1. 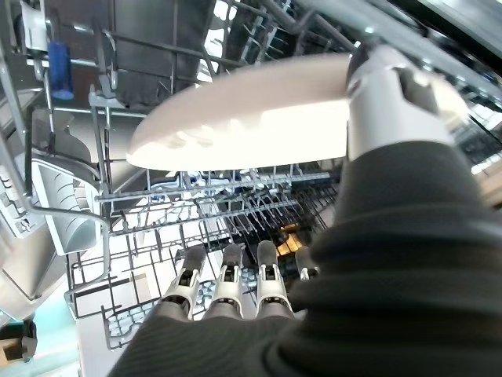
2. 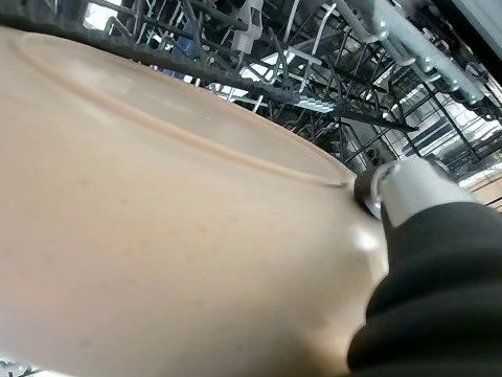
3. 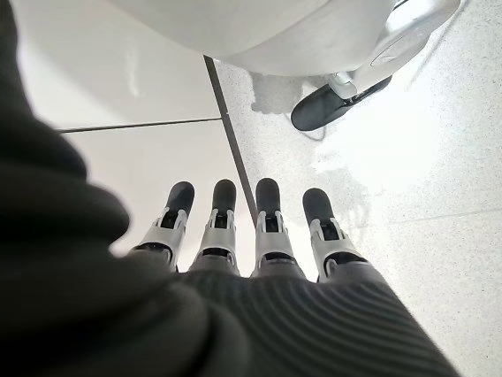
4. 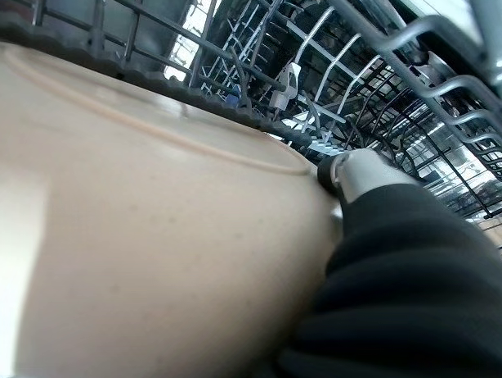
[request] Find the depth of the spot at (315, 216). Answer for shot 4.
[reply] Somewhere near 3.3 in.
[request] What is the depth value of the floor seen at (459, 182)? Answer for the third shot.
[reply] About 19.4 in from the camera.
